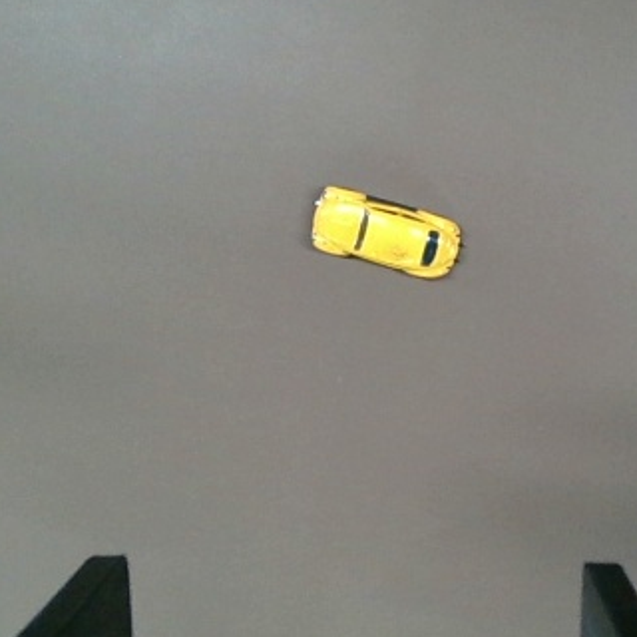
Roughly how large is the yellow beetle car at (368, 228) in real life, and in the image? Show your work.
Actual span ≈ 10.7 cm
Endpoints: (314, 214), (459, 252)
Apparent span = √((459 - 314)² + (252 - 214)²) = 150 px
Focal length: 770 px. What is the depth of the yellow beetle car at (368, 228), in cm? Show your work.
Depth = focal length · actual span / apparent span = 770 · 10.7 / 150 = 54.9 cm
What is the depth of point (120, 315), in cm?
59.1
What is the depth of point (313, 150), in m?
0.567
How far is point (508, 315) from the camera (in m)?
0.582
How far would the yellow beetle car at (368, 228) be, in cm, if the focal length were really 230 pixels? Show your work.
Depth = focal length · actual span / apparent span = 230 · 10.7 / 150 = 16.4 cm
